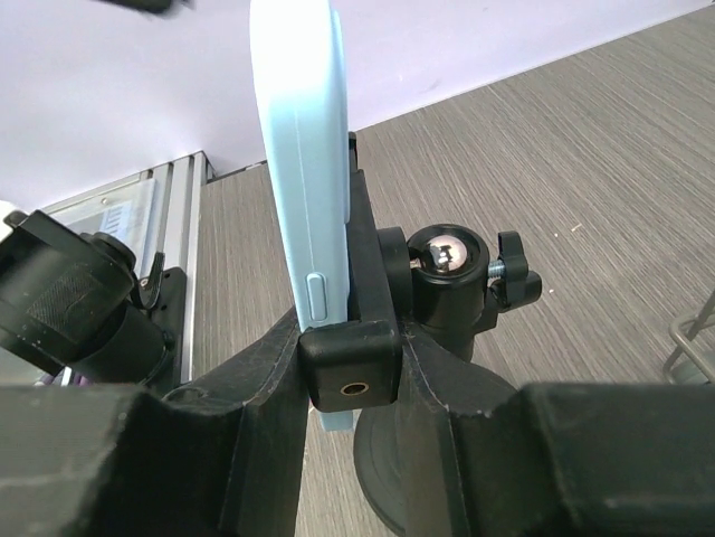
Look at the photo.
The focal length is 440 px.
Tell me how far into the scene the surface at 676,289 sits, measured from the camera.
29.6 centimetres.
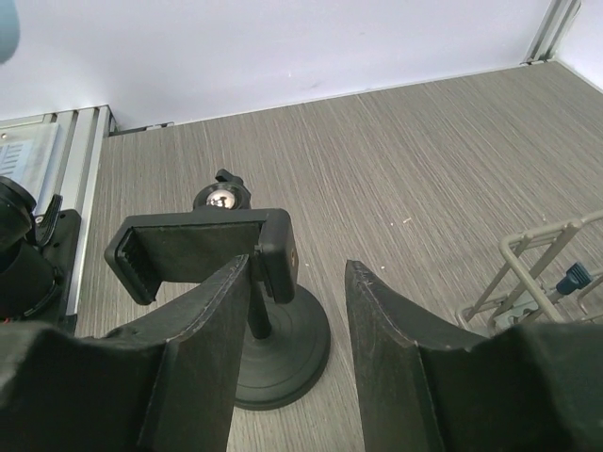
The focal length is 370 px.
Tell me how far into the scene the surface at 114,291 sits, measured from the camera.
34.7 centimetres.
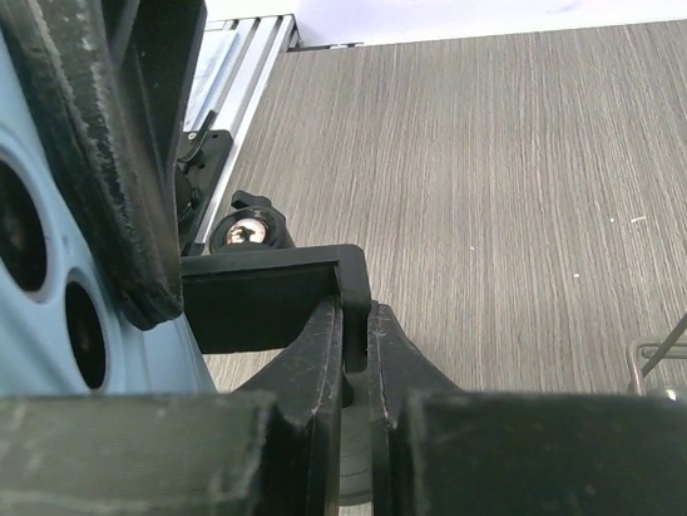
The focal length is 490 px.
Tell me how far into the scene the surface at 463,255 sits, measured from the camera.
35.1 centimetres.
